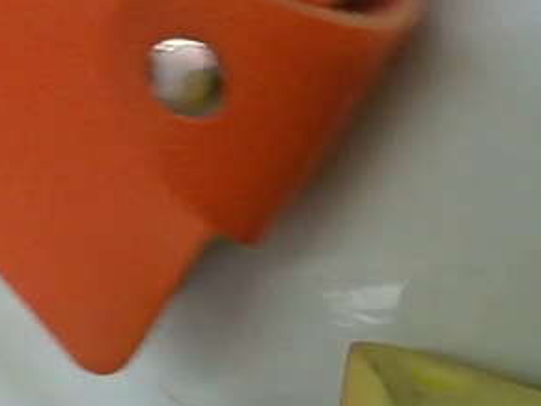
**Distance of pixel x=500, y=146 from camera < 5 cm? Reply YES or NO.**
NO

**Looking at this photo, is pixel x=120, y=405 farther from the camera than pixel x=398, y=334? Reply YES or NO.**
YES

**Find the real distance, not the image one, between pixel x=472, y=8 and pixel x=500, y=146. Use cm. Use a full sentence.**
A straight line from pixel x=472, y=8 to pixel x=500, y=146 would be 1.5 cm long.

